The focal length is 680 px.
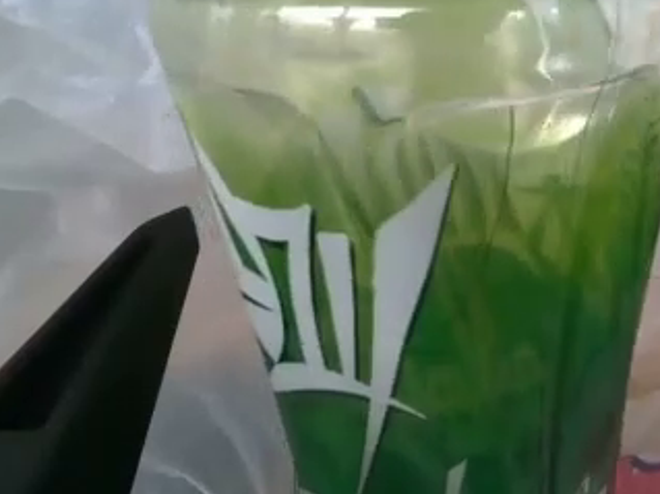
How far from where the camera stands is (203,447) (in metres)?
0.18

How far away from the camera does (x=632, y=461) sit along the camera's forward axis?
182mm

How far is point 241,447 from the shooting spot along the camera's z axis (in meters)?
0.18

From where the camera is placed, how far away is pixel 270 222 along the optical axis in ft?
0.25
